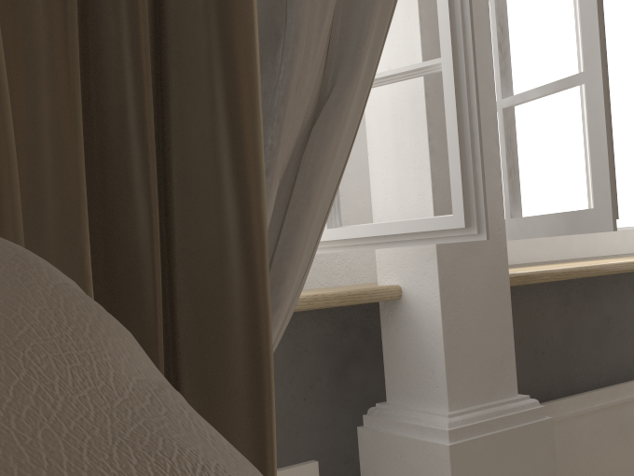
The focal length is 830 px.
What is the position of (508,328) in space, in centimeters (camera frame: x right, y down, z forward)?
(41, 19, 172)

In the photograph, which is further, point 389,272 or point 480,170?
point 389,272

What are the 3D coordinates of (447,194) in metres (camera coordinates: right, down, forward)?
(0.26, -0.09, 1.65)

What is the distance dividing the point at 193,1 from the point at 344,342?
3.86 ft

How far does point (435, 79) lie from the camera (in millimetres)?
1654

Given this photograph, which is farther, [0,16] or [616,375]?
[616,375]

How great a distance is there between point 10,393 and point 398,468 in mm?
1559

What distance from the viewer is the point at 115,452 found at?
0.20m

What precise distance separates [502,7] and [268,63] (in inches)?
42.7

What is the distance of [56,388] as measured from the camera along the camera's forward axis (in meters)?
0.22

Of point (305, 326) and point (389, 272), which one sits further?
point (305, 326)

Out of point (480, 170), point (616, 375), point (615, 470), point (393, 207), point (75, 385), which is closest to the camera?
point (75, 385)

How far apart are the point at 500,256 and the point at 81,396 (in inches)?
61.8

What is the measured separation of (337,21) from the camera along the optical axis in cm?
115

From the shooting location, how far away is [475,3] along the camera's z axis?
68.1 inches

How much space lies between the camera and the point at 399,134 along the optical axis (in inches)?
67.2

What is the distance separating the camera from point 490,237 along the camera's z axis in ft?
5.62

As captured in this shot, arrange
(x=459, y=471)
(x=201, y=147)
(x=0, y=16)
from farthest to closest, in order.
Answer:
(x=459, y=471) → (x=201, y=147) → (x=0, y=16)

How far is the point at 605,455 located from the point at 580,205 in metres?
0.83

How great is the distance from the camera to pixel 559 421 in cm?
217

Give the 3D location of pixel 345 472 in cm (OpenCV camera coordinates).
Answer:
(7, 55, 191)

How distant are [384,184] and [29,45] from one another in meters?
1.03

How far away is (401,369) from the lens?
5.70 ft
